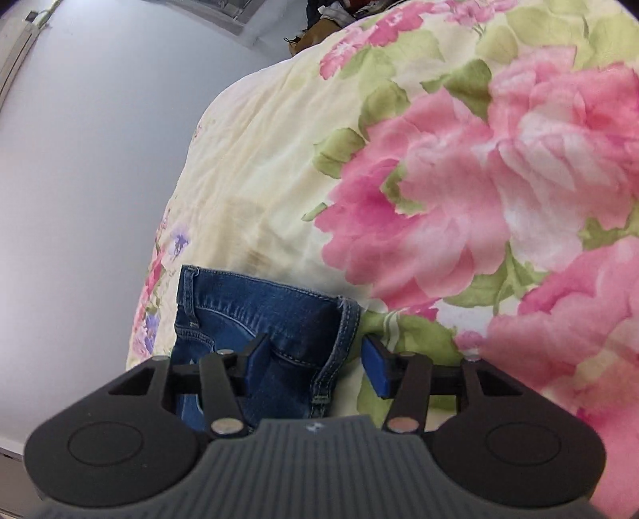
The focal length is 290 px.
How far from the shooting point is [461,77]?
5.06 inches

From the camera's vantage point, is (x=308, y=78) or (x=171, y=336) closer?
(x=308, y=78)

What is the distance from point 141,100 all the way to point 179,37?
0.46m

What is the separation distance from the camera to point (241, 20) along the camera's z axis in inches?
54.81

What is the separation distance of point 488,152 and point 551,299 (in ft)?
0.23

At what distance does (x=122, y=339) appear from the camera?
1694mm

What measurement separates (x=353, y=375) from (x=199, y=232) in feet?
1.09

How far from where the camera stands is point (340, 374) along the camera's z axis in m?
0.16

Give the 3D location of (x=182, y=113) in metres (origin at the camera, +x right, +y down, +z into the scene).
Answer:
(-0.777, -0.907, 1.461)

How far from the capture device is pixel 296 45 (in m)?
1.45

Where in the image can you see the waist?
[256, 315]

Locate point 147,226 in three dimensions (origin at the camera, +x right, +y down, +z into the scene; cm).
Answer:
(-99.8, -25.1, 157.7)

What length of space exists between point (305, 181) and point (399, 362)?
0.16 metres

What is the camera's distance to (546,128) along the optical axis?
0.09 metres

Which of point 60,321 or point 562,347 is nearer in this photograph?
point 562,347

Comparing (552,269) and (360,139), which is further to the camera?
(360,139)

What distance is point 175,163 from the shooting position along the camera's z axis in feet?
5.06

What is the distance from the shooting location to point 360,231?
17.2 cm
